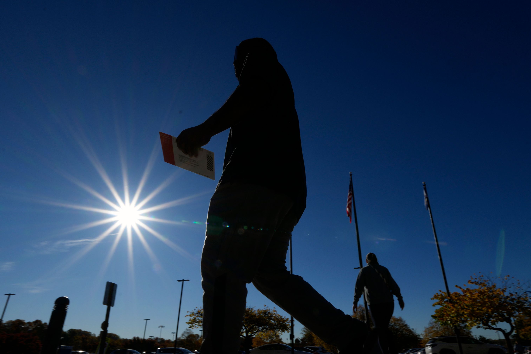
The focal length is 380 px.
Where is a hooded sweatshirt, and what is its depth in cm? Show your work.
Pixel: (266, 127)
Edge pixels: (255, 38), (297, 219)
Span in pixels = √((297 − 255)² + (219 − 38)²) = 186 px
True span ≈ 85.9 cm
Distance = focal length × true span / span in pixels = 380 × 85.9 / 186 = 175.5 cm
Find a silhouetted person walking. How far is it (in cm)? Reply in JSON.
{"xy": [254, 230], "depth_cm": 156.4}
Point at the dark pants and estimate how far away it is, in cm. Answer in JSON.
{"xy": [259, 264], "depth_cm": 162.7}
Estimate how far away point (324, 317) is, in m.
1.66
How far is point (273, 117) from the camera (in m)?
1.81
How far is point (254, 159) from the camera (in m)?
1.66
